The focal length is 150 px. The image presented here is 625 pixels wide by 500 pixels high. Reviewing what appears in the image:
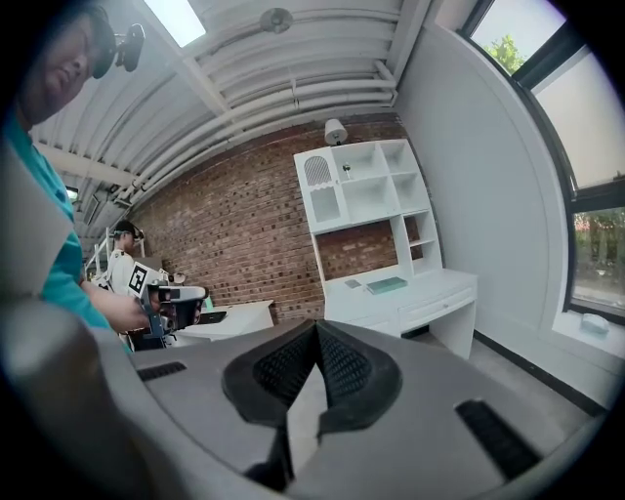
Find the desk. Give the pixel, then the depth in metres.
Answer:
(411, 299), 0.740 metres

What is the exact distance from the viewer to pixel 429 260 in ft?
3.788

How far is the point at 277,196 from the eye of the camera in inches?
57.69

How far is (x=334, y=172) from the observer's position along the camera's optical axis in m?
1.071

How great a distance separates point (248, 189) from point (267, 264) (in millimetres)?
848

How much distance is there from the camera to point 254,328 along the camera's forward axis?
1.012 metres

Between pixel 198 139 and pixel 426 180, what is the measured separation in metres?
2.651

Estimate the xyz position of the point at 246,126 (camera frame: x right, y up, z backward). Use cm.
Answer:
(-71.2, 131.6, -124.2)

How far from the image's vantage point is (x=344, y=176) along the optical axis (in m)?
1.271

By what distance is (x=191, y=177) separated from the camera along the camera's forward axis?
1.578 metres

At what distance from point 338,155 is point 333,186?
379 millimetres

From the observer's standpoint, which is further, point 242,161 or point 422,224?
point 242,161

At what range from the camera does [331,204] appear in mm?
1086

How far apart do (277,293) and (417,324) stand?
1241 mm

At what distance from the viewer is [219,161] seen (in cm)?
153.7

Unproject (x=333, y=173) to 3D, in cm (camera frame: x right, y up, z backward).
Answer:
(16.5, 58.5, -107.2)

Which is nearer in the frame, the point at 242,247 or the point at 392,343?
the point at 392,343

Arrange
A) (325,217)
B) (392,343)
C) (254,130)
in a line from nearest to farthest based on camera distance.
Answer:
1. (392,343)
2. (325,217)
3. (254,130)
